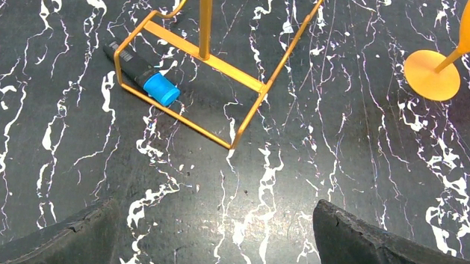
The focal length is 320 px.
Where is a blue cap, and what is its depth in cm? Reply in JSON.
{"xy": [159, 87], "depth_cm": 35.5}
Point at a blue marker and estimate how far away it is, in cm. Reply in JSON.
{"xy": [137, 67], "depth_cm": 36.0}
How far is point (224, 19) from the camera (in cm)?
41.1
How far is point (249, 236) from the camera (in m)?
0.329
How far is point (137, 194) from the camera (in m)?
0.332
